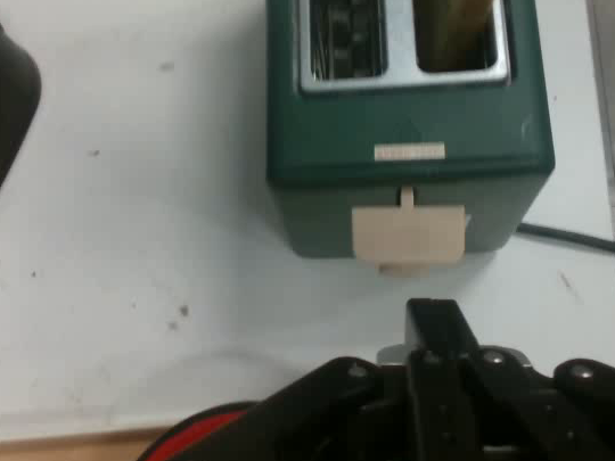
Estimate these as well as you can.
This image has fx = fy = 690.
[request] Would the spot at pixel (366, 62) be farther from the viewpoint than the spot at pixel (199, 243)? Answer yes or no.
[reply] no
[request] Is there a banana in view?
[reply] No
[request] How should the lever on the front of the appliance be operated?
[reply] Press it straight down from above
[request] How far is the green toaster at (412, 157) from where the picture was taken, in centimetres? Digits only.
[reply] 29.3
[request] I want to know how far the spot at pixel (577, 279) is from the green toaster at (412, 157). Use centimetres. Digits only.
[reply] 19.6
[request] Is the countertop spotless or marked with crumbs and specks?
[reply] Marked with crumbs and specks
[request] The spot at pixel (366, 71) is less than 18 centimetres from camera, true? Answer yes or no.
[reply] no
